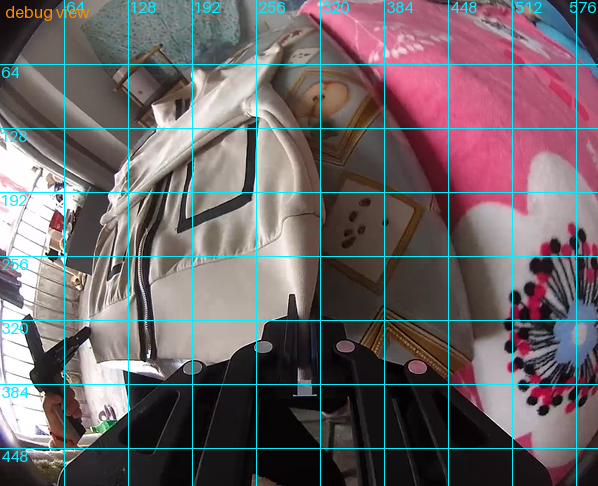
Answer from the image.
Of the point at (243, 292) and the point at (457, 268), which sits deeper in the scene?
It would be the point at (243, 292).

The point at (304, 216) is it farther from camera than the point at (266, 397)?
Yep.

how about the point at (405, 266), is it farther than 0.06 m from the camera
Yep.

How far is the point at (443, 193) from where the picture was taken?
0.155 m or so.

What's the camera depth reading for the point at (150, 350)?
The depth is 0.184 m.

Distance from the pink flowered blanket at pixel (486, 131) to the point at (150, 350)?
Looks like 0.367 m.

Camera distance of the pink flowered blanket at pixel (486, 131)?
Close to 0.116 m.

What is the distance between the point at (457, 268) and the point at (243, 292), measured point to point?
I get 0.151 m.

